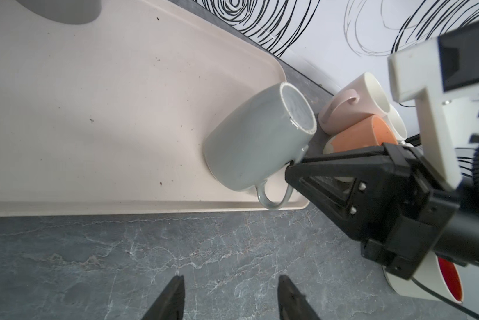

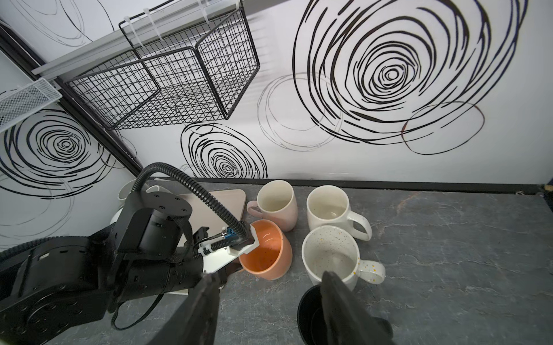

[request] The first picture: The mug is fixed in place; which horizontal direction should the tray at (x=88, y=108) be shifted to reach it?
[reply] right
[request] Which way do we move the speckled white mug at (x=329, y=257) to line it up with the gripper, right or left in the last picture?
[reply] left
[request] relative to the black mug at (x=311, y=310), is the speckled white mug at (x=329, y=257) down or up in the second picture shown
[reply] up
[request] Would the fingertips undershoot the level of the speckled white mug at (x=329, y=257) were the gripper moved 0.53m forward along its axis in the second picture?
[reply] no
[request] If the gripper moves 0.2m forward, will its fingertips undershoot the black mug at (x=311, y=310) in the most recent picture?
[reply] no
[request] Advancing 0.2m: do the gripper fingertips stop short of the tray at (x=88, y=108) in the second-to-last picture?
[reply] no
